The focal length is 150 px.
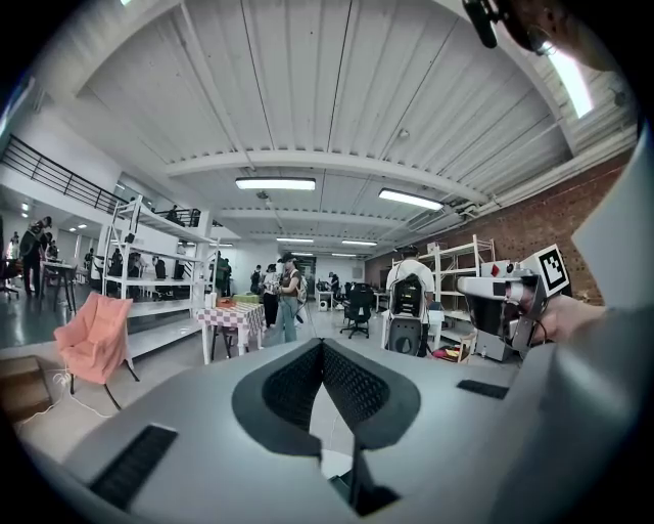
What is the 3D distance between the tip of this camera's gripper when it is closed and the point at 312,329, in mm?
3707

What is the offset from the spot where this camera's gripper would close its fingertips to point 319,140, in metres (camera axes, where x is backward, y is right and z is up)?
(-1.526, -0.049, 1.573)

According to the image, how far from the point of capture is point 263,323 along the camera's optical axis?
233.0cm

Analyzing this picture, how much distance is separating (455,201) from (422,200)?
4.213ft

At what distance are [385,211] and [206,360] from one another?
14.372 ft

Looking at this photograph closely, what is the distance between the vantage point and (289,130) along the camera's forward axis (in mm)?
1470

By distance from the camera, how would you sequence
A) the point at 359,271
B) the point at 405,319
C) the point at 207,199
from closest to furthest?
the point at 405,319
the point at 207,199
the point at 359,271

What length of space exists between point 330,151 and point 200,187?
2613 millimetres

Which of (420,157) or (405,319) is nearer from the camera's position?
(405,319)

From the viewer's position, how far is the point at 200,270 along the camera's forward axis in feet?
9.03

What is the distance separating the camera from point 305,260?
16.783 ft

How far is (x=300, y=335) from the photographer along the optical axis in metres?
3.06

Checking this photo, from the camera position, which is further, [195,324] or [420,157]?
[195,324]

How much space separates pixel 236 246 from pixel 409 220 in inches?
221.54

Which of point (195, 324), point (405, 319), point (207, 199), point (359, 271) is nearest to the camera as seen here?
point (405, 319)

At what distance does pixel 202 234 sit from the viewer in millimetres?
2919

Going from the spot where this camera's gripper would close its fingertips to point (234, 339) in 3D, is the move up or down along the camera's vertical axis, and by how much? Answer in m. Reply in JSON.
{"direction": "down", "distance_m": 1.356}

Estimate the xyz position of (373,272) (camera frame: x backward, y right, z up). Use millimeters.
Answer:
(-5042, 1715, -360)

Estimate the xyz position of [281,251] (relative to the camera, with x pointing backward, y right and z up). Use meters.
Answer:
(-5.249, -1.430, 0.378)

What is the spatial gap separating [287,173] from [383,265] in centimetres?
408.0

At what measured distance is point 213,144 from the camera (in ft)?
4.98

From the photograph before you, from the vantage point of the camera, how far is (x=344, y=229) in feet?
15.75

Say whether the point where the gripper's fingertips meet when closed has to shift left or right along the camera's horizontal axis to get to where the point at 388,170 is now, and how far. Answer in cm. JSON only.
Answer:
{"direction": "right", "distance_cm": 90.4}

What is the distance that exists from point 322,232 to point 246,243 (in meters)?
2.71

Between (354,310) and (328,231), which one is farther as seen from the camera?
(328,231)

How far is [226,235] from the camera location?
4912 mm

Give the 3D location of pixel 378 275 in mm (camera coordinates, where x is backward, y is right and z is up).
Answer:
(-4964, 1870, -459)
